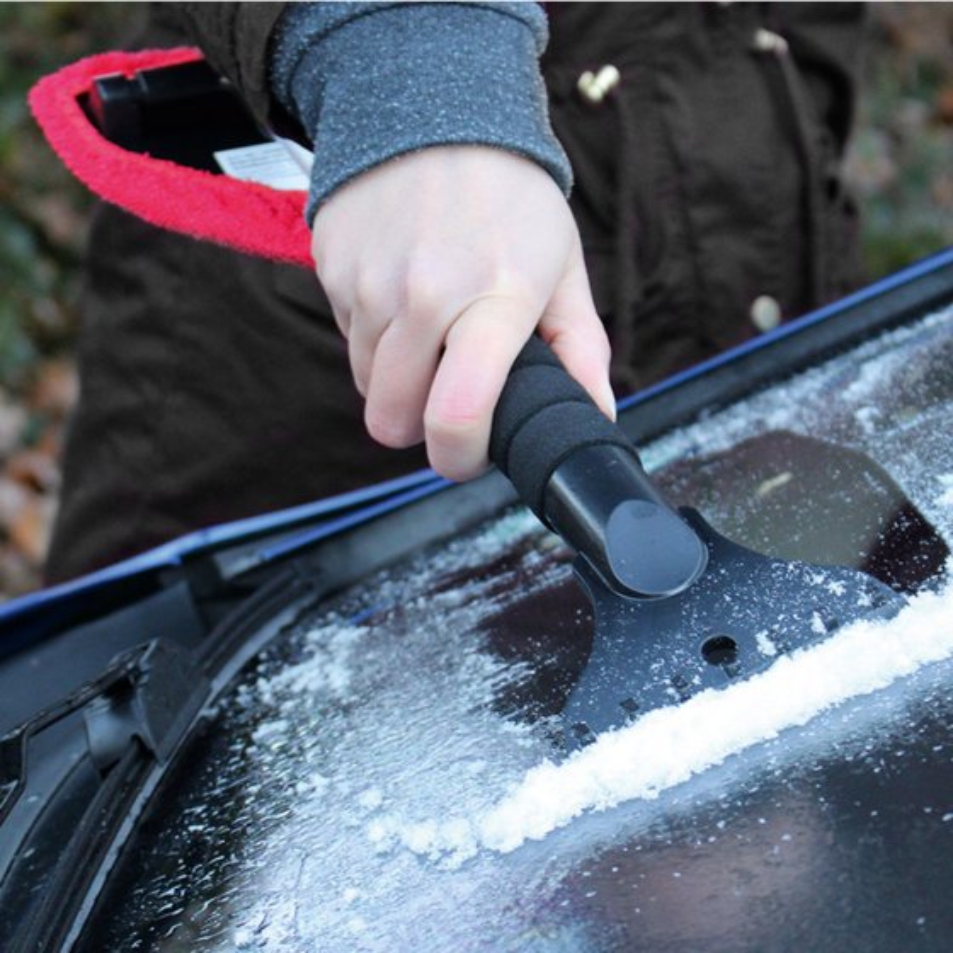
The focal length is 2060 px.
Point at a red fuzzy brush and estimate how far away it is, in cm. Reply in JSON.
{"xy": [162, 177], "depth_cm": 80.2}
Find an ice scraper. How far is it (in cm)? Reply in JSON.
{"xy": [654, 562], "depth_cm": 61.3}
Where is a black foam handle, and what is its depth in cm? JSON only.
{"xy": [589, 480], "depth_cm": 61.7}
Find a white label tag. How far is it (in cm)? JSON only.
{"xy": [264, 165], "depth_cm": 81.6}
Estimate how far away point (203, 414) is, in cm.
91.6
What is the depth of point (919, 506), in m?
0.647
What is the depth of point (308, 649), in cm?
72.3
